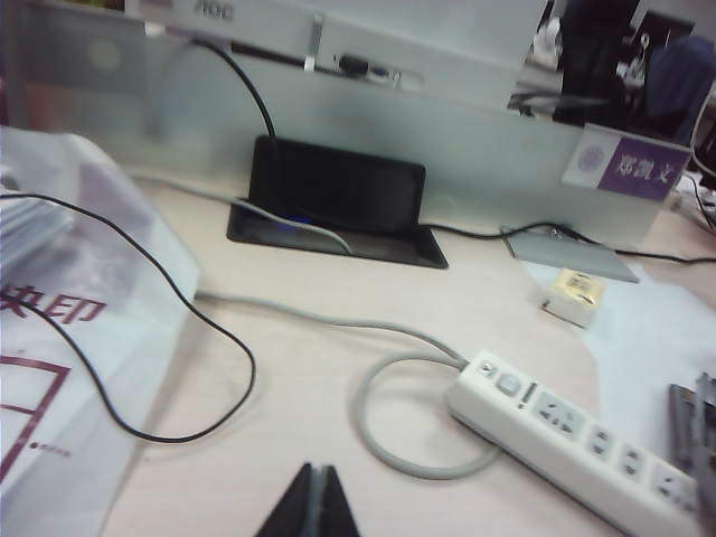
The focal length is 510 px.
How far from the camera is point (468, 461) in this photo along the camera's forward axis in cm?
37.0

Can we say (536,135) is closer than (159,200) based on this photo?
No

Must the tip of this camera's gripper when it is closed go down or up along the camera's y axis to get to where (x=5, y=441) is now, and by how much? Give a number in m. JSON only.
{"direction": "down", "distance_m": 0.055}

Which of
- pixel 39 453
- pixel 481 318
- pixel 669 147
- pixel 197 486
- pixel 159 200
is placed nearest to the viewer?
pixel 39 453

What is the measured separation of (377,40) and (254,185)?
1.002ft

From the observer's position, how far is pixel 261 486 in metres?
0.317

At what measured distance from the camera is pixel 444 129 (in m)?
0.679

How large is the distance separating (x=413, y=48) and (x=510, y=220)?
0.298 meters

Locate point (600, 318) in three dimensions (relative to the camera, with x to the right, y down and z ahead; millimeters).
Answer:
(274, 57, 602)

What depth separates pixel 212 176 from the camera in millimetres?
671

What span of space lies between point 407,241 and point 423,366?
243mm

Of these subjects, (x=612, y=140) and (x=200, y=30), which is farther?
(x=200, y=30)

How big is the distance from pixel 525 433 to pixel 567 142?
48.5cm

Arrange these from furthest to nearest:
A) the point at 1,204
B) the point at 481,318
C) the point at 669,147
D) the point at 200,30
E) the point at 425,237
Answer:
1. the point at 200,30
2. the point at 669,147
3. the point at 425,237
4. the point at 481,318
5. the point at 1,204

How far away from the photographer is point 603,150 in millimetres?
718

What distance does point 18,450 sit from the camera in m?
0.273

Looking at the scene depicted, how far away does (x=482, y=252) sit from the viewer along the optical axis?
2.243 feet

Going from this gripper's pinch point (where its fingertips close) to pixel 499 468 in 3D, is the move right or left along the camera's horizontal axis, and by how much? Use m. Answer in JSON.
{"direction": "right", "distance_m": 0.106}

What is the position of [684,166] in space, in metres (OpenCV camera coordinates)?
(0.463, -0.152, 0.747)

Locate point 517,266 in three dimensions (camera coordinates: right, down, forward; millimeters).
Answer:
(197, -4, 670)

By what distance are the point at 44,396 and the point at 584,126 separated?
68.4cm

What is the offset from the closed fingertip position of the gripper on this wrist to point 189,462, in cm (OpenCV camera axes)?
(-10.2, 8.3, 22.4)

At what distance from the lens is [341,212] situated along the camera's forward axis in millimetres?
661

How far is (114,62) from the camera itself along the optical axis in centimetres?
58.4

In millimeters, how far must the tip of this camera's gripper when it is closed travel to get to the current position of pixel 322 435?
278

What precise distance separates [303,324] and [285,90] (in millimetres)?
319

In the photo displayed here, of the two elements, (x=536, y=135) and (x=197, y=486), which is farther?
(x=536, y=135)
